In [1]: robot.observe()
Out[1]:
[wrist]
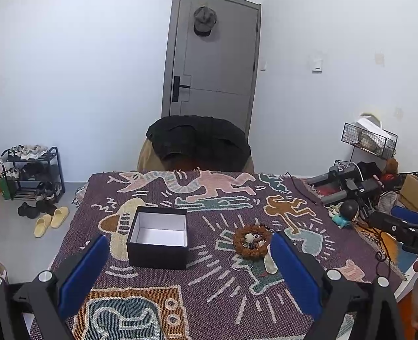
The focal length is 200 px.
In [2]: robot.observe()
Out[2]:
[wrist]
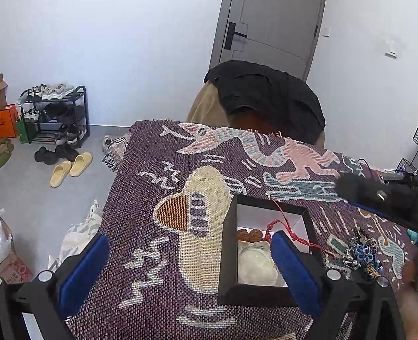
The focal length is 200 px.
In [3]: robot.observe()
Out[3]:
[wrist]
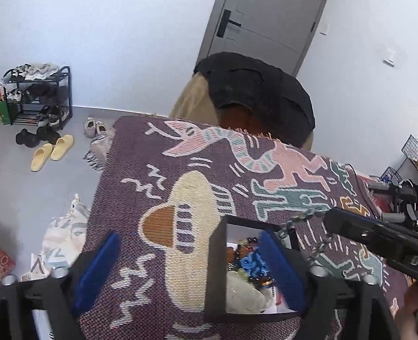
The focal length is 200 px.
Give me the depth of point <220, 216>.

Around 0.30 m.

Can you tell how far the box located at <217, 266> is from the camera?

Around 0.20 m.

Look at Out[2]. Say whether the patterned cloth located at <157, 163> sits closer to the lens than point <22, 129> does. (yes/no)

Yes.

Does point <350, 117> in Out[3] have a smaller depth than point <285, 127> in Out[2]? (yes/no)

No.

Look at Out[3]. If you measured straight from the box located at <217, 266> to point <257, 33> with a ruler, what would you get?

Around 1.68 m.

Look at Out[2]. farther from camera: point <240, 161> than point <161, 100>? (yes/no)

No.

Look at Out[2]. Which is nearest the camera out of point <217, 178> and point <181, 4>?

Point <217, 178>.

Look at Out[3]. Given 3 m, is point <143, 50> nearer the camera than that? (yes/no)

Yes.

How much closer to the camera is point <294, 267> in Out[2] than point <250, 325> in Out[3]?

0.10 m.

